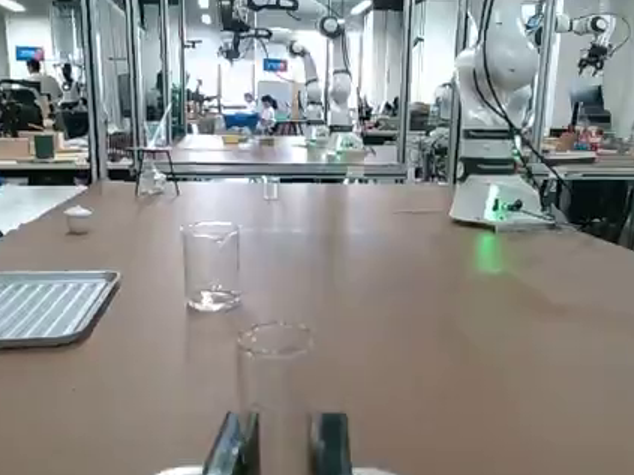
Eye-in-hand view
Compared with the point at (27, 333), is the point at (26, 411) closer to the camera? Answer: Yes.
Which sits closer to the camera, the point at (501, 462) or the point at (501, 83), in this frame? Answer: The point at (501, 462).
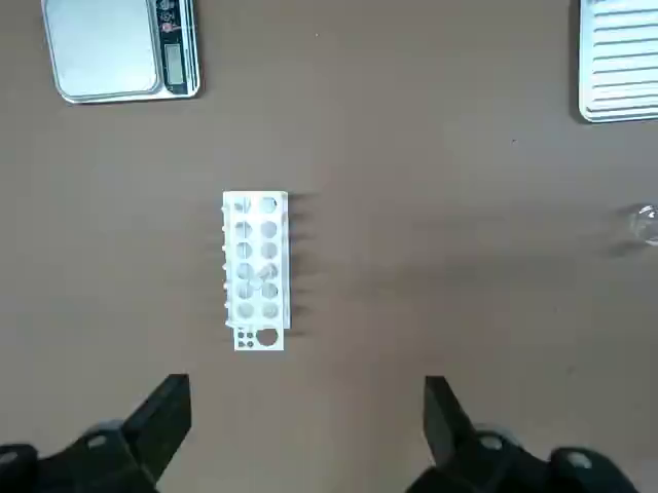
Which sits closer to the camera, the point at (537, 135) or the point at (565, 455), in this frame? Answer: The point at (565, 455).
